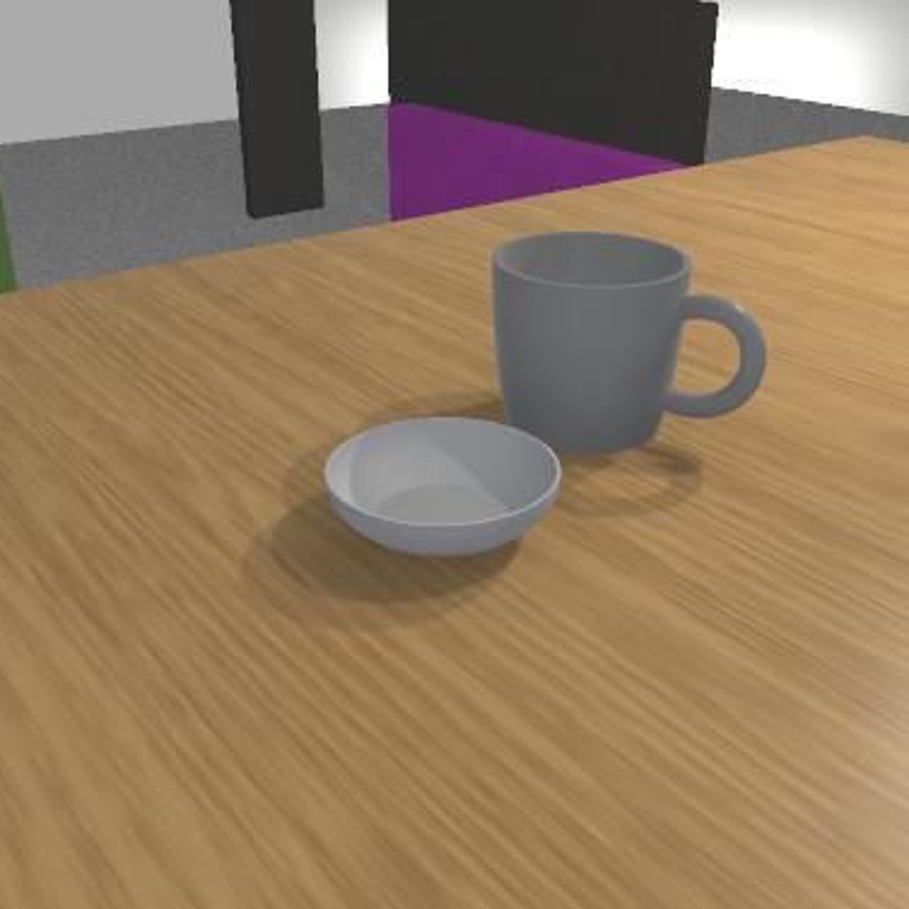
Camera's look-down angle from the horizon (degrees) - 27°
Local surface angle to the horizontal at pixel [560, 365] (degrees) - 85°
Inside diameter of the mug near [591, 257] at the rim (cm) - 7 cm
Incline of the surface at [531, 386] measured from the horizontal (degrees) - 83°
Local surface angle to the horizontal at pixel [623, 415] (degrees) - 81°
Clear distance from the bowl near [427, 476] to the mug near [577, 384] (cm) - 3 cm
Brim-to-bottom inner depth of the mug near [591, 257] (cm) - 7 cm
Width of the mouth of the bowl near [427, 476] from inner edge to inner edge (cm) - 8 cm
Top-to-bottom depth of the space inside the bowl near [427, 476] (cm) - 2 cm
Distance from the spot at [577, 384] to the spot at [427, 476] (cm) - 7 cm
